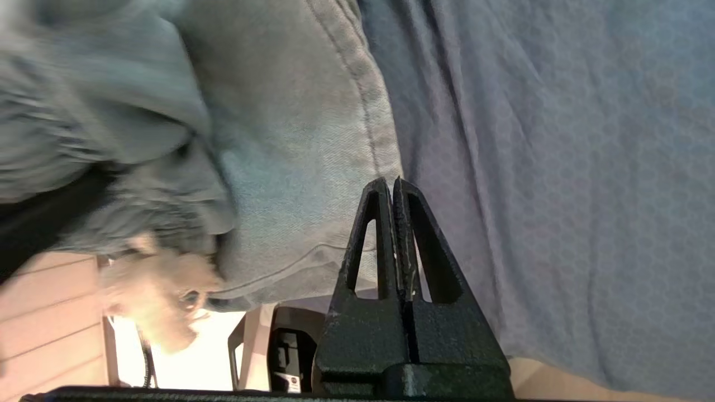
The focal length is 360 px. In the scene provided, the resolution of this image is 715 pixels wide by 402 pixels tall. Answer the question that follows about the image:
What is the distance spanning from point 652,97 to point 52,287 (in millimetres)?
1589

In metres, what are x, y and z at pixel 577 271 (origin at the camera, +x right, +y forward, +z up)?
(0.122, 0.198, -0.039)

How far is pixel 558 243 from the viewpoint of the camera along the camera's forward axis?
0.649 ft

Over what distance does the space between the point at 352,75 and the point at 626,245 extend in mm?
168

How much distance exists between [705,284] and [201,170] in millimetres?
269

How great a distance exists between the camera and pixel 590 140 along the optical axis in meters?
0.183

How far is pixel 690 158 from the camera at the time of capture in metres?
0.169

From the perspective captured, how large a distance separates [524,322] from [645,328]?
0.202 feet

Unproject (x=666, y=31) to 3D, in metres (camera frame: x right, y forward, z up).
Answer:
(0.147, 0.169, 0.081)

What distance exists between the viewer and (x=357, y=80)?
0.176 metres

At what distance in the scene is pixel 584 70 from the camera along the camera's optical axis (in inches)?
7.24

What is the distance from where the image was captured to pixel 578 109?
0.185m

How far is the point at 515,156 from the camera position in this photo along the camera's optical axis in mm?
198

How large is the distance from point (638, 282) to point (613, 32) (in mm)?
130

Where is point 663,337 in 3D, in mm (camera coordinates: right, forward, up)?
(169, 194, -75)

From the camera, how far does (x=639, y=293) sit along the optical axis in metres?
0.190

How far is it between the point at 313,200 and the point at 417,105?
0.278ft

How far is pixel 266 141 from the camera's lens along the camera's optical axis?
20.5 centimetres
